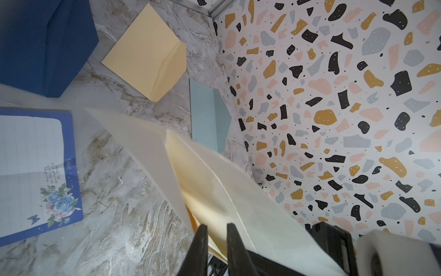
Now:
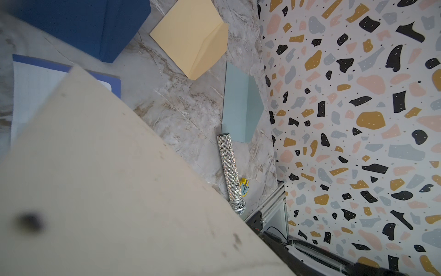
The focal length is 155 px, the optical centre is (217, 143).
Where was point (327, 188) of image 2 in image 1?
[300, 183]
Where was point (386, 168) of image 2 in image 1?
[344, 157]
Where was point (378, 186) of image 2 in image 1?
[341, 174]
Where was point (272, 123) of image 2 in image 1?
[243, 129]
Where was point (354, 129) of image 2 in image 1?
[313, 126]
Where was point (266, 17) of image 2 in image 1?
[223, 33]
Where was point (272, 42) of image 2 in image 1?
[232, 55]
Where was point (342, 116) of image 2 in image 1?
[302, 117]
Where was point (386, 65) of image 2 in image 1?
[329, 70]
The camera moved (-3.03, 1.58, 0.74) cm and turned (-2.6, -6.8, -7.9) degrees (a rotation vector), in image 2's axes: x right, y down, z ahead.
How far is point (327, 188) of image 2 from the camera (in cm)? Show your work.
Match in image 1: (300, 183)
Lens distortion: small
With the camera's turn undone = (300, 183) rotated by (2.6, 6.8, 7.9) degrees = (318, 191)
Parallax in x = 318 - 327 = -9 px, too small to triangulate
Depth ≈ 60.2 cm
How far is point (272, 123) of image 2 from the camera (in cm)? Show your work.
Match in image 1: (243, 129)
Lens distortion: small
With the camera's turn undone = (243, 129) rotated by (2.6, 6.8, 7.9) degrees = (265, 127)
Parallax in x = 265 - 272 = -7 px, too small to triangulate
Depth ≈ 68.3 cm
